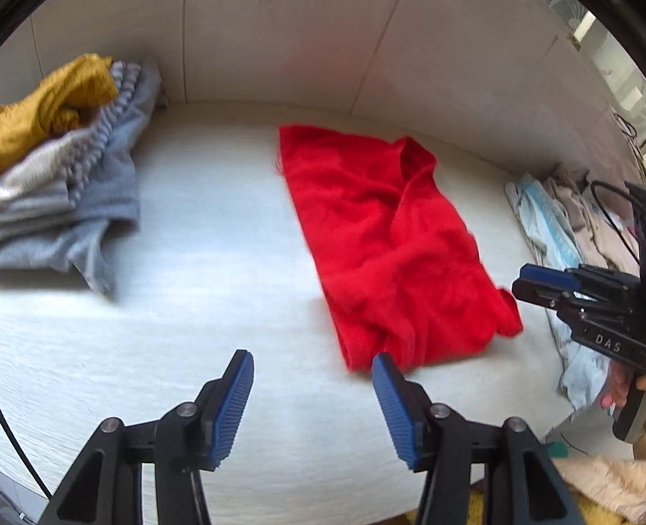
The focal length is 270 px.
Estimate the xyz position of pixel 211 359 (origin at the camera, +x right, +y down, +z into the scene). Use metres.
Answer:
(-0.072, 0.062, 0.158)

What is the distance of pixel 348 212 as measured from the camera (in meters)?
0.220

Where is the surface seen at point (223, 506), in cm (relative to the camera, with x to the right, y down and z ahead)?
(-6.3, 15.7, 11.5)

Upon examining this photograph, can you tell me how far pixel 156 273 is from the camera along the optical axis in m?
0.172

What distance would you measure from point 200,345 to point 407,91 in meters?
0.339

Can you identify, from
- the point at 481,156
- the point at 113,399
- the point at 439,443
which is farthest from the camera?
the point at 481,156

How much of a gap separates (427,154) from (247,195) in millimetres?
193

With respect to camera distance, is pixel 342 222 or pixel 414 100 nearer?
pixel 342 222

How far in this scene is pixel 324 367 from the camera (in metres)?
0.175

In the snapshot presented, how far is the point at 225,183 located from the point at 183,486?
0.732ft

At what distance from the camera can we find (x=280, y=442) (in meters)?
0.146

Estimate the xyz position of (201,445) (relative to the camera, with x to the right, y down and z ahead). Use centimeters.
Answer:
(-3.4, 5.0, 5.8)

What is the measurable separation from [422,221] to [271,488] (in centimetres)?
23.5

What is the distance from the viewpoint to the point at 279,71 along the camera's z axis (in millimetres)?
230

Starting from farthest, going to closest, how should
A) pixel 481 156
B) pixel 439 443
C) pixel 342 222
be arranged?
pixel 481 156
pixel 342 222
pixel 439 443

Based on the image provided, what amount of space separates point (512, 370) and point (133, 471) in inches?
12.13

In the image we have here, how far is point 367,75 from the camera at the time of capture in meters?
0.251

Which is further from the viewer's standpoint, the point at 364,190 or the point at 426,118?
the point at 426,118

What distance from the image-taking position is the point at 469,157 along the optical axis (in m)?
0.359

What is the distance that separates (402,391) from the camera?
84 mm

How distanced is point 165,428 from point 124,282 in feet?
0.488

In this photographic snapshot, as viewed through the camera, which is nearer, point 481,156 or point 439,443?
point 439,443

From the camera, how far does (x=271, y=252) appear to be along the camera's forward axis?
0.203 metres
